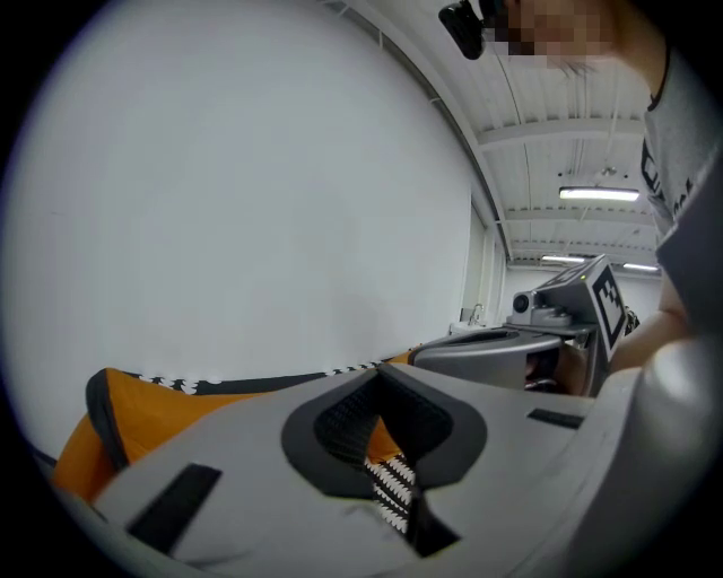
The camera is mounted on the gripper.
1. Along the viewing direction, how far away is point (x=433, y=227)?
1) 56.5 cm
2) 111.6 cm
2
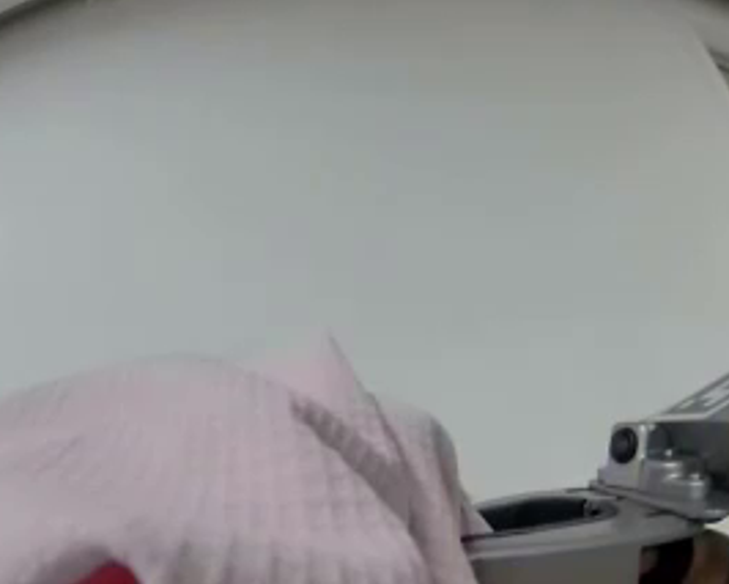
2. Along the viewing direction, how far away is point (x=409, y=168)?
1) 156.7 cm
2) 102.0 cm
2
